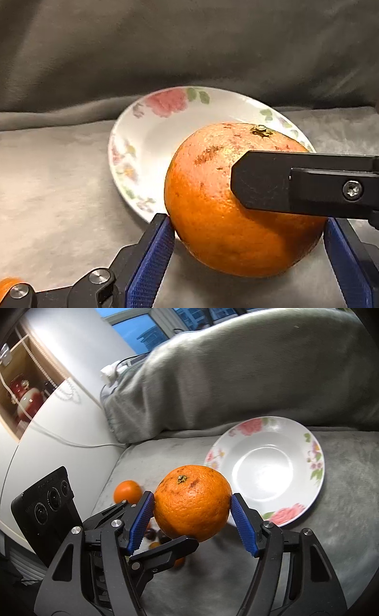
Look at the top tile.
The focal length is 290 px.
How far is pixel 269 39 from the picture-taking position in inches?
11.17

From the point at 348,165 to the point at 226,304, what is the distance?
140 mm

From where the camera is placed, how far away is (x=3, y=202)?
0.20 meters

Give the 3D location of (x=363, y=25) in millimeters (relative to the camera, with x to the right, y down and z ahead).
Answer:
(211, -163, 294)

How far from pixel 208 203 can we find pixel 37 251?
0.14 m

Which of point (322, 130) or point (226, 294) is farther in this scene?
point (322, 130)

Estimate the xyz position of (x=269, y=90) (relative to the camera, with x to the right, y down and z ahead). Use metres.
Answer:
(0.095, -0.076, 0.335)

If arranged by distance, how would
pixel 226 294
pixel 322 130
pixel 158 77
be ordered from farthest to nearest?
pixel 322 130, pixel 158 77, pixel 226 294

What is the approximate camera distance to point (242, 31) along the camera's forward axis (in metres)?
0.27

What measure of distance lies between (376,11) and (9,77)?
0.42 metres

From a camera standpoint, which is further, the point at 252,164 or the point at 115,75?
the point at 115,75

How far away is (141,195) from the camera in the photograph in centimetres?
20.0

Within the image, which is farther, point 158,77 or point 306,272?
point 158,77

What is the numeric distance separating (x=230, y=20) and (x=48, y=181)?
21.4 centimetres

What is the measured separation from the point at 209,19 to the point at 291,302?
0.24m

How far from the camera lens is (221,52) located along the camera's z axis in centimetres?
28.2

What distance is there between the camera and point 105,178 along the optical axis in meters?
0.23

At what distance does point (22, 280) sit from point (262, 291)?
16.2 cm

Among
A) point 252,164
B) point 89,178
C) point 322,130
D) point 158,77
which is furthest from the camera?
point 322,130

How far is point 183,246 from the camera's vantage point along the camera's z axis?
0.20 m

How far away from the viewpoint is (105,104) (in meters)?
0.28

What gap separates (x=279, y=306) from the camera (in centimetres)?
17.3

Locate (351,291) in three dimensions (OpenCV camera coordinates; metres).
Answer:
(0.049, 0.045, 0.075)
